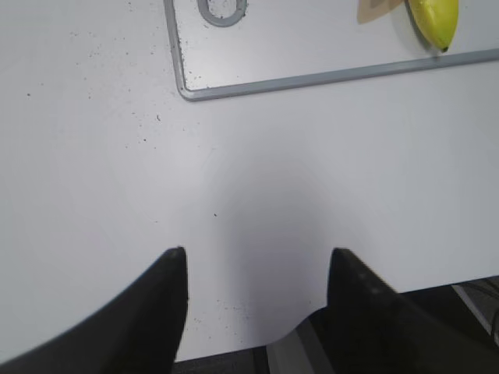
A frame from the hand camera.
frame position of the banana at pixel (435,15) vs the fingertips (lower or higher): higher
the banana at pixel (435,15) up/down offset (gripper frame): 8.4 cm up
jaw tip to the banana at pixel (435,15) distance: 27.5 cm
